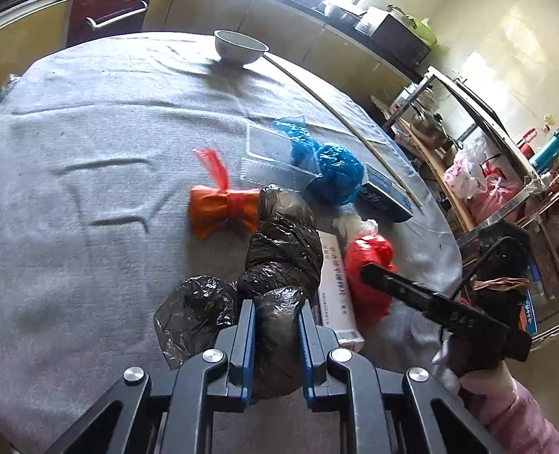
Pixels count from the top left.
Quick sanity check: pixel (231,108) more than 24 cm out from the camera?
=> yes
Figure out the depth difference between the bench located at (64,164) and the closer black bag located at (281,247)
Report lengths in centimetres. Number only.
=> 2.7
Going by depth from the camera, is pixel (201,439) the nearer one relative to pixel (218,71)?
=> yes
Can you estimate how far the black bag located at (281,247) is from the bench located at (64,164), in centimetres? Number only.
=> 21.8
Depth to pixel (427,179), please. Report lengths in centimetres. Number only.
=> 106.0
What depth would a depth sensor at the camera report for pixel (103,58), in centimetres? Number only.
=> 28.9
